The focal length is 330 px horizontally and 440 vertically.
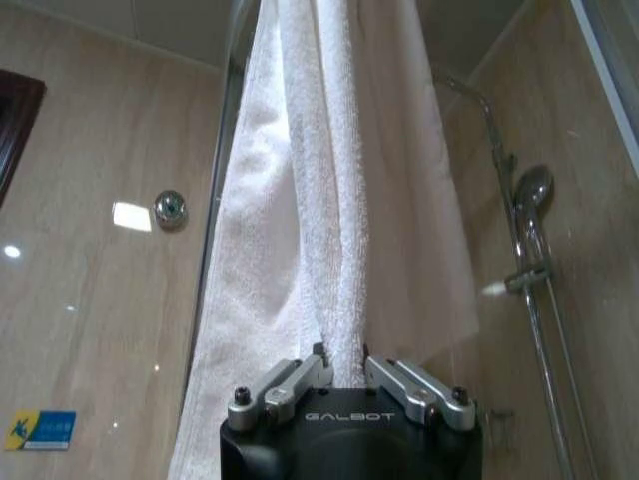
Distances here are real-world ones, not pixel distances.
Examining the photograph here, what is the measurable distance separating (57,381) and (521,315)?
1218 millimetres

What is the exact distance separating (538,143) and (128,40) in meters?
1.32

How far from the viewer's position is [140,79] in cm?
110.2

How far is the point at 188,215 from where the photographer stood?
40.05 inches

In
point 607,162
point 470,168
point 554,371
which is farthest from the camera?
point 470,168

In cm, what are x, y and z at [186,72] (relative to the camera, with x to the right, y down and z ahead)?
(-49.0, -46.4, 116.6)

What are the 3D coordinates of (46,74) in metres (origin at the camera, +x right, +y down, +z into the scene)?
(-0.858, -0.395, 1.007)

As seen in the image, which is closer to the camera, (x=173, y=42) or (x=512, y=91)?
(x=512, y=91)

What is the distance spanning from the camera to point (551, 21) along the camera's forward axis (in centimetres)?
83.8

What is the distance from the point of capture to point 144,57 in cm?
113.3

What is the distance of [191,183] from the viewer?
1.05 metres

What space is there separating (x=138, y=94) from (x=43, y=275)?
0.51 metres

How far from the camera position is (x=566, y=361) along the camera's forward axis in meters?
0.79

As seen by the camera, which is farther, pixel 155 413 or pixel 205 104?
pixel 205 104

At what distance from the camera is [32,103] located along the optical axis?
0.96 m

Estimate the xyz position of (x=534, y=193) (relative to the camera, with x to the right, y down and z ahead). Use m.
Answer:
(0.541, -0.097, 0.821)

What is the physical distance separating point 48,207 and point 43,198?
25 mm

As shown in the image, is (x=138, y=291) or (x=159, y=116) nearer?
(x=138, y=291)

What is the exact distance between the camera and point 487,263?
1027mm

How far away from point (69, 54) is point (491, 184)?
4.510 ft

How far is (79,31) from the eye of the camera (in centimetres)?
108.8

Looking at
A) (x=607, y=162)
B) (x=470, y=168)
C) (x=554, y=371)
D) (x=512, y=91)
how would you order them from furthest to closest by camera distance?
1. (x=470, y=168)
2. (x=512, y=91)
3. (x=554, y=371)
4. (x=607, y=162)

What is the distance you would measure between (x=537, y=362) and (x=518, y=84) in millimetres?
575
